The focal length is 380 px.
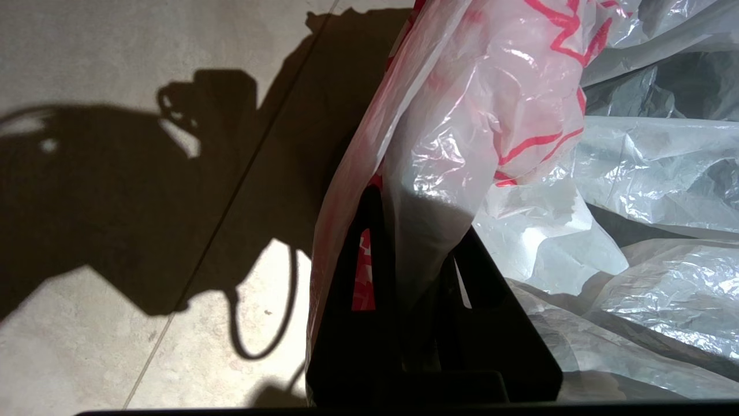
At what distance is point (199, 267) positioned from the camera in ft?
1.15

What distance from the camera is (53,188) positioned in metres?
0.32

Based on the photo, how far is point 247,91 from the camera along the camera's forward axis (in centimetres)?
35.9

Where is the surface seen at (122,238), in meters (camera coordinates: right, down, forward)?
(-0.217, 0.023, 0.330)

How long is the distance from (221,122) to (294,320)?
0.668ft

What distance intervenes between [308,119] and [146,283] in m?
0.21

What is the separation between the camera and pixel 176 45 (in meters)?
0.34

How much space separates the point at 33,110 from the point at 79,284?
14.9 centimetres

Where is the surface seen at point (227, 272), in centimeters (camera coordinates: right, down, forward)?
(-13.4, 5.7, 35.7)

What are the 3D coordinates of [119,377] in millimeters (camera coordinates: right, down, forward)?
(-225, 148, 337)

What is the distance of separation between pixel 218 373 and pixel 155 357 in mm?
58

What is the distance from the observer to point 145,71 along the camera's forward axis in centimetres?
33.4

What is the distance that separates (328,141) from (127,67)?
18.7 cm

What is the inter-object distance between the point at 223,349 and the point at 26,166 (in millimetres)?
227

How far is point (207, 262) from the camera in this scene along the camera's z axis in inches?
13.82

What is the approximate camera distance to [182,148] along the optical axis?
0.34 metres

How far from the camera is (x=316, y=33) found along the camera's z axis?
376mm

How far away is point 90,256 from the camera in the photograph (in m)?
0.32
